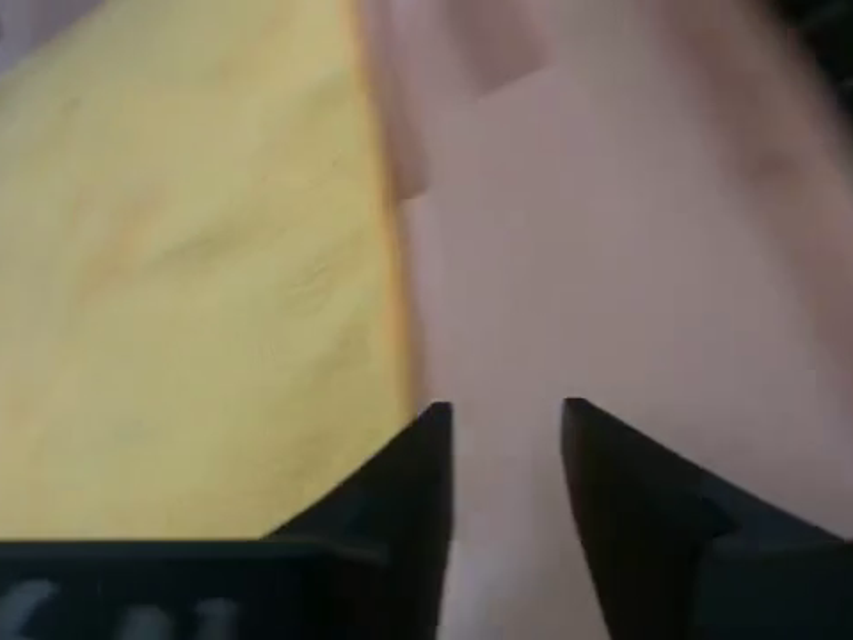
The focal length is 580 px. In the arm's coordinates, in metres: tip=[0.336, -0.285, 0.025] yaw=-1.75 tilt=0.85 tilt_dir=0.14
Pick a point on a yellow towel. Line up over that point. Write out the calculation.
Yellow towel: pixel (144, 379)
Going straight down, the gripper lands at: (541, 463)
Error right in the picture ~ -0.136 m
Error up in the picture ~ 0.039 m
Picture right, in the arm's axes = (cos(yaw), sin(yaw)) = (cos(-1.75), sin(-1.75)) = (-0.178, -0.984)
Picture up, in the arm's axes = (-sin(yaw), cos(yaw)) = (0.984, -0.178)
Move = error right * picture right + error up * picture up = -0.136 * (-0.178, -0.984) + 0.039 * (0.984, -0.178) = (0.063, 0.127) m
Target = tip + move = (0.336, -0.285) + (0.063, 0.127) = (0.399, -0.158) m
Length of the move = sqrt(0.063**2 + 0.127**2) = 0.142 m
Lined up to begin with (within 0.02 m)? 0.142 >= 0.02, so no
